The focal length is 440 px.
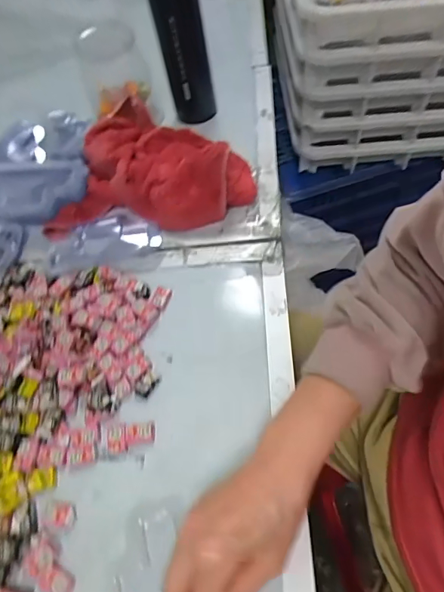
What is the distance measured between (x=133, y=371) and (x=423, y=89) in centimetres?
64.8

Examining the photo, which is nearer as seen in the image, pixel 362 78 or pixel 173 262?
pixel 173 262

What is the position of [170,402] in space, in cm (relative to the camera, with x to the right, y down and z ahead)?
(-5.0, 10.2, 42.1)

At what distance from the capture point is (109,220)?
545 mm

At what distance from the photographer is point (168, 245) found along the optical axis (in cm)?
52.4

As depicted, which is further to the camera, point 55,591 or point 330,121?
point 330,121

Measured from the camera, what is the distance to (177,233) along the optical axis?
21.01 inches

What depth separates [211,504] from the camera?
11.62 inches

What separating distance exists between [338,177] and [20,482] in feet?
2.462

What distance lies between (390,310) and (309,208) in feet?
2.039

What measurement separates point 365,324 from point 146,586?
260 mm

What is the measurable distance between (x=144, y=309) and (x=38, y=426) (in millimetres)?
152

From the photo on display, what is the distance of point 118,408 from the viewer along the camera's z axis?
1.396 ft

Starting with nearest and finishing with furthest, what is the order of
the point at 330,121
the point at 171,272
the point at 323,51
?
the point at 171,272, the point at 323,51, the point at 330,121

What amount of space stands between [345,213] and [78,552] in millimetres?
793

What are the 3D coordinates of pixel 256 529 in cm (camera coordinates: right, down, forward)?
(2.2, 14.8, 27.8)

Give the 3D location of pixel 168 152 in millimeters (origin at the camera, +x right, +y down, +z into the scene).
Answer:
(-68, -181, 554)

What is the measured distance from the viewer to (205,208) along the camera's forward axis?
517 mm

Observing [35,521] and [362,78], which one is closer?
[35,521]

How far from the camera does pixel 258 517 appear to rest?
0.282 metres

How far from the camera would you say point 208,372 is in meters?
0.434

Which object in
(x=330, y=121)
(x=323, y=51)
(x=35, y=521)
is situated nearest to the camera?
(x=35, y=521)

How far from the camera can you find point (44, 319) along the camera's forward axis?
468mm
